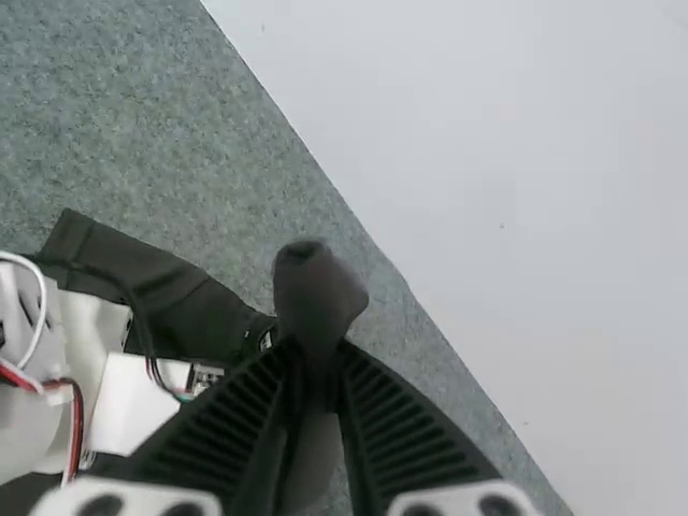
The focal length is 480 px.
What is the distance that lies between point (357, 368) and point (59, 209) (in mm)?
275

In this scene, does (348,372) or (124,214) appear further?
(124,214)

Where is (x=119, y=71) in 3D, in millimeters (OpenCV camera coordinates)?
(-171, -136, 354)

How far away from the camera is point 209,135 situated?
1.274 ft

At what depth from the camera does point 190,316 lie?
0.344 m

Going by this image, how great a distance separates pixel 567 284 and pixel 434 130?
164 millimetres

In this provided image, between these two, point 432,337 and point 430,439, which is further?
point 432,337

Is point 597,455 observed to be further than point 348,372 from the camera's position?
Yes

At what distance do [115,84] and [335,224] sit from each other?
8.15 inches

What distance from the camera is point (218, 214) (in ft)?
1.238

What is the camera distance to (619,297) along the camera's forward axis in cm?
37.5

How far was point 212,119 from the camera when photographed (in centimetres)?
39.4

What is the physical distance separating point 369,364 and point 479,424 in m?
0.443

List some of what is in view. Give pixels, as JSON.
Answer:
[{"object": "dark green cloth shirt", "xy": [313, 283]}]

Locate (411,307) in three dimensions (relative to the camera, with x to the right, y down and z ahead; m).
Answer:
(0.057, 0.050, 0.488)

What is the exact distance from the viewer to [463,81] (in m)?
0.339

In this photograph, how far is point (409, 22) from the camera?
334mm

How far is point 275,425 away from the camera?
102 millimetres
